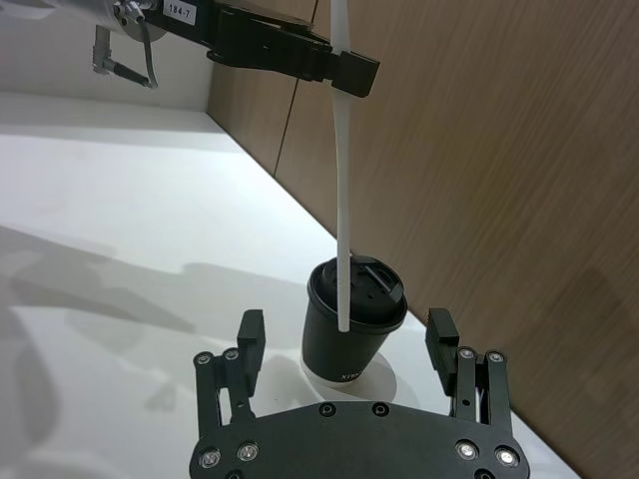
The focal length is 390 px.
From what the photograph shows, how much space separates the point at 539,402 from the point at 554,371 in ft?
0.128

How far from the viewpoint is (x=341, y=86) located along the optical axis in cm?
20.6

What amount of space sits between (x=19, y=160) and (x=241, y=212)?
1.014 ft

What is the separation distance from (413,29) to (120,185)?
1.439 feet

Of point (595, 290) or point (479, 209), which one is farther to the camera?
point (479, 209)

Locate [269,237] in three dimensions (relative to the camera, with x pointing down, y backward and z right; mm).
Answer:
(-4, -559, -74)

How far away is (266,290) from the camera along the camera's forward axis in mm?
458

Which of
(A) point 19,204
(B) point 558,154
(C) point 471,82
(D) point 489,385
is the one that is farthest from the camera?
(A) point 19,204

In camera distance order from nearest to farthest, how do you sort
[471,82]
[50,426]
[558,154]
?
[50,426] → [558,154] → [471,82]

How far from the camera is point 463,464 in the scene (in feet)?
0.347

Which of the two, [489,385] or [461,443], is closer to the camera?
[461,443]

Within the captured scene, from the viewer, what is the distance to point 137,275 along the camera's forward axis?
41.9 centimetres

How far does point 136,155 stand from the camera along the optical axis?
25.26 inches

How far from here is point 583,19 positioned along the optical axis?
319 mm

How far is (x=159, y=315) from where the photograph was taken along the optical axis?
15.07 inches

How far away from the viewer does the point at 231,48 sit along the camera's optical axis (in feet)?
0.604

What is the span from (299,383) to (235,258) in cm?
18.9

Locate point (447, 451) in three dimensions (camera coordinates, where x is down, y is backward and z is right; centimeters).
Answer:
(6.0, -10.9, 3.6)

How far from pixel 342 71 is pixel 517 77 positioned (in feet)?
0.813

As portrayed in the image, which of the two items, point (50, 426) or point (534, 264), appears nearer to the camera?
point (50, 426)

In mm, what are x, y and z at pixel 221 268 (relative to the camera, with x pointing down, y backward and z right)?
(35, -467, -119)

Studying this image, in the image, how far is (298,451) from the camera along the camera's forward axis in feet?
0.368

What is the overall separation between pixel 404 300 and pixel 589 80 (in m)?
0.238
